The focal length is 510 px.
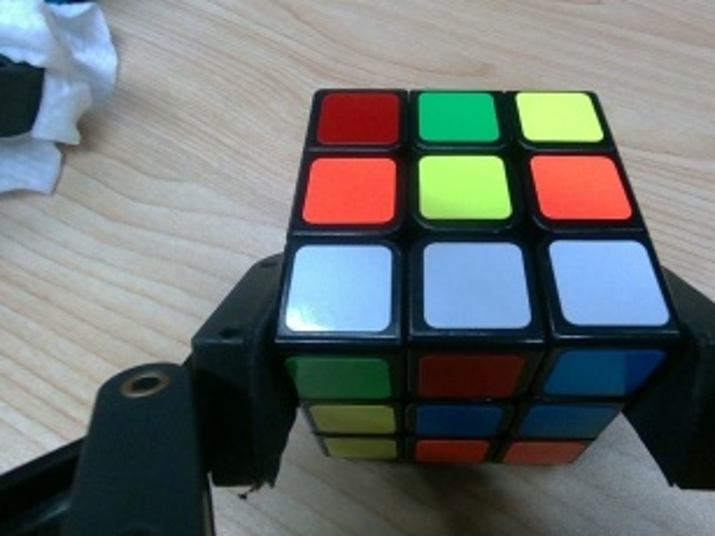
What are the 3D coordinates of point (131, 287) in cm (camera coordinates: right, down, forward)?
(-6.2, 0.5, 14.6)

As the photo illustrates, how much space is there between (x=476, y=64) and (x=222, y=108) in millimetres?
93

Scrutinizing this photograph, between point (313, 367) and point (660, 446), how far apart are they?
2.14 inches

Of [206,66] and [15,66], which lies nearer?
[15,66]

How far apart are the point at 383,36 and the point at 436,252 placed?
150 millimetres

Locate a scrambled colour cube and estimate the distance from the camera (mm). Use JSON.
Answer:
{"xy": [466, 220], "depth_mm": 78}

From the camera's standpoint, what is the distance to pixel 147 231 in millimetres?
155

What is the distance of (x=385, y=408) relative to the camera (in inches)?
3.17

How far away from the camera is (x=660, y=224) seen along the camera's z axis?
141mm

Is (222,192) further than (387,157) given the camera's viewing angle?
Yes

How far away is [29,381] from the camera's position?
0.134 metres

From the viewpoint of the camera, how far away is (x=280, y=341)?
0.070 m

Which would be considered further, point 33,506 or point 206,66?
point 206,66

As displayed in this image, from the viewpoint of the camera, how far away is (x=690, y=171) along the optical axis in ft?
0.495

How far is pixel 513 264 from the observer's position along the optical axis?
0.242 feet

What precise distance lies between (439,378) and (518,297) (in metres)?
0.016

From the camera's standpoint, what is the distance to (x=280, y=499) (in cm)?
11.3

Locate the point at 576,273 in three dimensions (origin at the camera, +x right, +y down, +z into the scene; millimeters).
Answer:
(32, 1, 72)
